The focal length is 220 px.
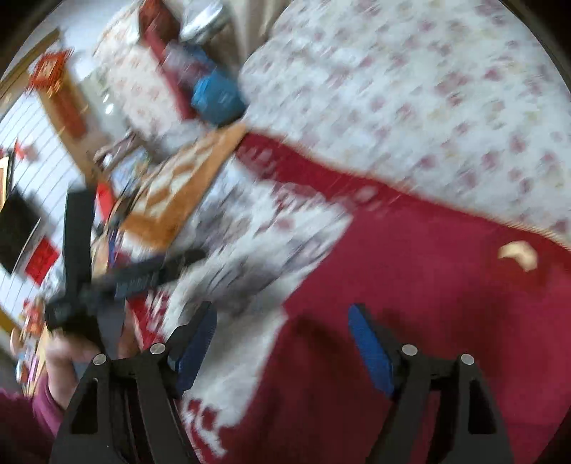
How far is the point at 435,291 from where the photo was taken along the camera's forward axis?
15.5cm

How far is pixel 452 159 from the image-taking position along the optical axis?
235 mm

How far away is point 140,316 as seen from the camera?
1.096 feet

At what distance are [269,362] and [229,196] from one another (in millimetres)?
327

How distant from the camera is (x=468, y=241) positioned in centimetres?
17.5

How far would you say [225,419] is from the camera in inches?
5.88

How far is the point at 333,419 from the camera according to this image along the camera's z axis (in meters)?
0.121

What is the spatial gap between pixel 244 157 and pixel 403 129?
0.324 metres

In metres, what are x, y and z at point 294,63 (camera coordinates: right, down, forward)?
(0.033, -0.481, 0.428)

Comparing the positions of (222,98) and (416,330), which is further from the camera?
(222,98)

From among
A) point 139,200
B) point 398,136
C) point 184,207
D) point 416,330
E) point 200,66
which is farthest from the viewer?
point 200,66

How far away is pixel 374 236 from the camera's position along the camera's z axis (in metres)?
0.220

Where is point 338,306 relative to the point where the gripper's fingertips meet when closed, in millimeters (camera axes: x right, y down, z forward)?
(45, 13, 43)

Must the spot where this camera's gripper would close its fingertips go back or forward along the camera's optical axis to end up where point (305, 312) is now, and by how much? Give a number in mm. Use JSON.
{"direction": "forward", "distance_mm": 52}

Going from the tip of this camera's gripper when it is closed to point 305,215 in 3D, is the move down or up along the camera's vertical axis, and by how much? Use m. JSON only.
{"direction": "up", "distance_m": 0.086}

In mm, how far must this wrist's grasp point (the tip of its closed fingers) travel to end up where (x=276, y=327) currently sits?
85

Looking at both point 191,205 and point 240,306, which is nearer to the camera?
point 240,306

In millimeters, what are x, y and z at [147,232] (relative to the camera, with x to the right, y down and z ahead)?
(-261, -26, 366)

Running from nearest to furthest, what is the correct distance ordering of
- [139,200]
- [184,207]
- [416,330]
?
[416,330], [184,207], [139,200]

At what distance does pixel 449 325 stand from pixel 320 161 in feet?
1.310

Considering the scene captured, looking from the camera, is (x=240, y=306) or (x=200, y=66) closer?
(x=240, y=306)

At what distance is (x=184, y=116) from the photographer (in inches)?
29.37

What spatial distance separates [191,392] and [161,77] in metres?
1.472

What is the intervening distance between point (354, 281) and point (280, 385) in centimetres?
11.0

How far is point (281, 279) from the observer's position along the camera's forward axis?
0.250m

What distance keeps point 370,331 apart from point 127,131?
64.30 inches

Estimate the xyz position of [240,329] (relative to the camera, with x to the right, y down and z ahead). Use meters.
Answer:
(-0.043, 0.088, 0.216)
